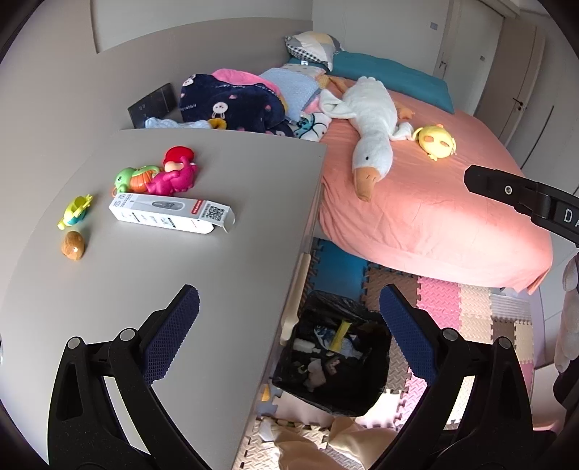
Is it the case that the white goose plush lies farther from the camera than the point at <167, 360>?

Yes.

Point to a grey table.

<216, 274>

Where in the image do you see the black bag, and how far from the camera (in inches)?

<333, 357>, 29.7 inches

